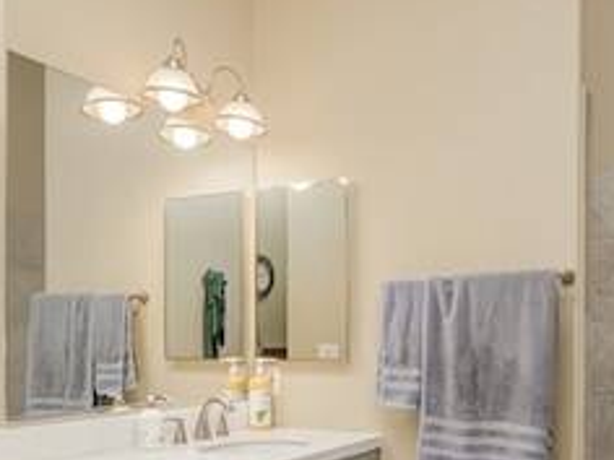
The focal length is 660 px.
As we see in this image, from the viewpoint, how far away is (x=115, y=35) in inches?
87.0

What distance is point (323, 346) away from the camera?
230 cm

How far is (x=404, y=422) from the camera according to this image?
2113mm

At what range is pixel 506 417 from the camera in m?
1.85

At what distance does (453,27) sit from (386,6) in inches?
11.1

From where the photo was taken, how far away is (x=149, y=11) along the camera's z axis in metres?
2.32

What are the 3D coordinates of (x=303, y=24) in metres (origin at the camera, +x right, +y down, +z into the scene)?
(0.01, -0.71, 2.61)

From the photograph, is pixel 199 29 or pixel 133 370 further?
pixel 199 29

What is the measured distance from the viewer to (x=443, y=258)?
213cm

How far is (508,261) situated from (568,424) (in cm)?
53

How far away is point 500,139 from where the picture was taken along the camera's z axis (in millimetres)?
2080

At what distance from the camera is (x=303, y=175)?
249 centimetres

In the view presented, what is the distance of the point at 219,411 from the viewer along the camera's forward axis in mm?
2243

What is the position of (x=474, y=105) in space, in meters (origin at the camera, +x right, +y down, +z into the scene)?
(0.55, -0.38, 2.15)

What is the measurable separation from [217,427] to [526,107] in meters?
1.44

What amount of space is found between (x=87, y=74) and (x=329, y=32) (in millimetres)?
866

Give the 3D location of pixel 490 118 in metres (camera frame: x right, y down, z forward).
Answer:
(0.59, -0.34, 2.11)

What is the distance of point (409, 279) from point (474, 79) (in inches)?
26.1

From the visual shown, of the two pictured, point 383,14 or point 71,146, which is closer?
point 71,146

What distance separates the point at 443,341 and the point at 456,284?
0.18 metres

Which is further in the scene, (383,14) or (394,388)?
(383,14)
